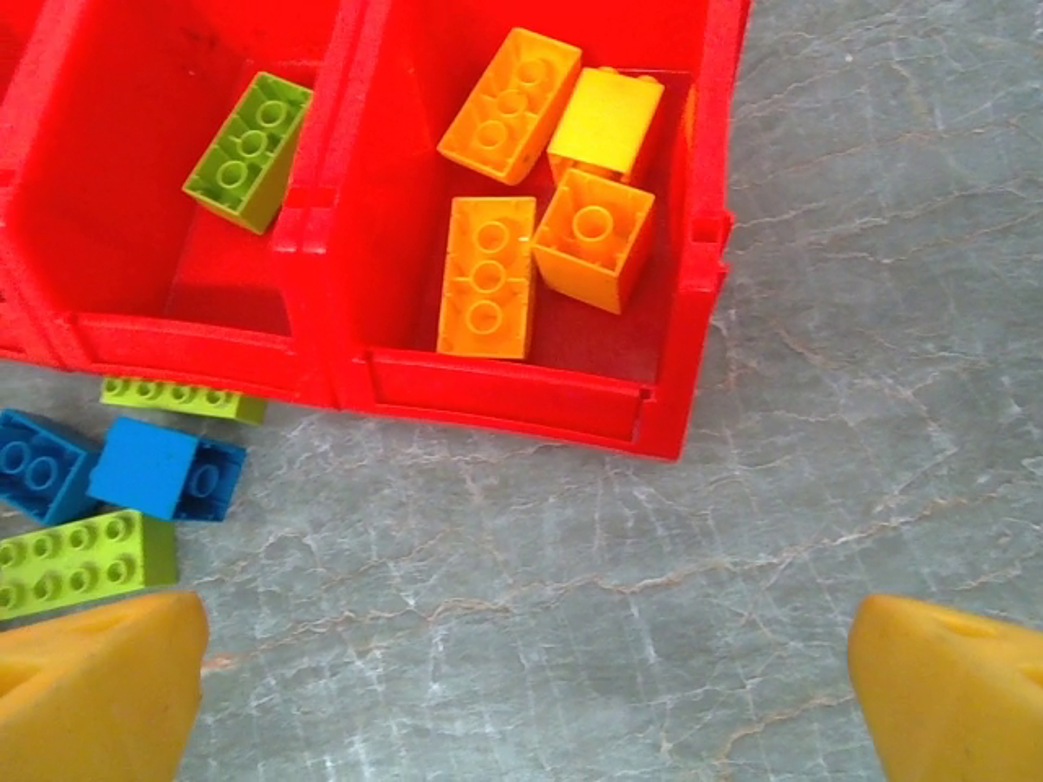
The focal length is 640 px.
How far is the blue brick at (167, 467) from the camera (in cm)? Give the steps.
True span ≈ 3.1 cm
Edge pixels: (155, 514), (177, 433)
Span in the image = √((177 - 155)² + (514 - 433)²) = 84 px
Distance from the camera = focal length · true span / span in the image = 640 · 3.1 / 84 = 23.6 cm
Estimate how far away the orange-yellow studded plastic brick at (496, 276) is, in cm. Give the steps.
True span ≈ 3.3 cm
Edge pixels: (445, 272), (533, 279)
Span in the image = √((533 - 445)² + (279 - 272)²) = 88 px
Distance from the camera = focal length · true span / span in the image = 640 · 3.3 / 88 = 24.0 cm
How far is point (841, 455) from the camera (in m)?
0.23
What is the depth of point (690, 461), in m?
0.23
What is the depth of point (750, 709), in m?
0.21
